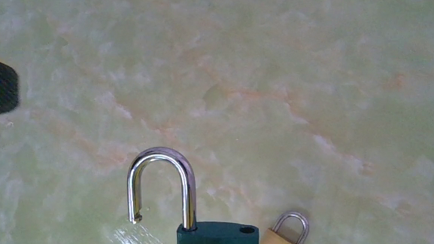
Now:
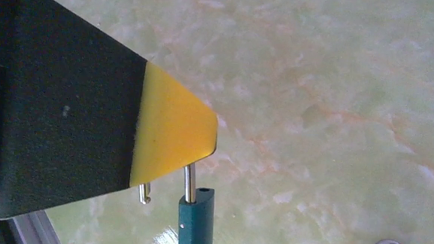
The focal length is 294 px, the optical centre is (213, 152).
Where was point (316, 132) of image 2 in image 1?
[218, 113]
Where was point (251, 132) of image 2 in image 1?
[156, 121]
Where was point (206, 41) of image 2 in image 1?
[102, 28]
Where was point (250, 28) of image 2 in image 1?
[145, 9]
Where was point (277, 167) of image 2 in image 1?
[184, 153]
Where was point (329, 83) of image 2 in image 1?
[227, 61]
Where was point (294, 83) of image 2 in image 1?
[193, 65]
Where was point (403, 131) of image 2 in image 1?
[297, 103]
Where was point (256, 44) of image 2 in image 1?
[154, 27]
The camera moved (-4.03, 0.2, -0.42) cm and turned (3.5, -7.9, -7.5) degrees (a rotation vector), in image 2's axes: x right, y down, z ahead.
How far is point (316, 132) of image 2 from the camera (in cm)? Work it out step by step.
Match in image 1: (218, 113)
Lens distortion: small
Corrected for the turn = (218, 113) rotated by (-3.5, 7.9, 7.5) degrees = (263, 134)
Parallax in x = 263 − 316 = -53 px
Pixels from centre = 263 − 213 = 50 px
Depth = (focal length × move right − pixels from centre × move ahead) / parallax = (294 × (-4.03) − 50 × (-0.42)) / (-53) = (-1184.82 − (-21)) / (-53) = -1163.82 / (-53) = 22.0 cm
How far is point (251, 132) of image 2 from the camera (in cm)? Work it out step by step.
Match in image 1: (156, 121)
Lens distortion: small
Corrected for the turn = (156, 121) rotated by (-3.5, 7.9, 7.5) degrees = (201, 135)
Parallax in x = 201 − 251 = -50 px
Pixels from centre = 201 − 213 = -12 px
Depth = (focal length × move right − pixels from centre × move ahead) / parallax = (294 × (-4.03) − (-12) × (-0.42)) / (-50) = (-1184.82 − 5.04) / (-50) = -1189.86 / (-50) = 23.8 cm
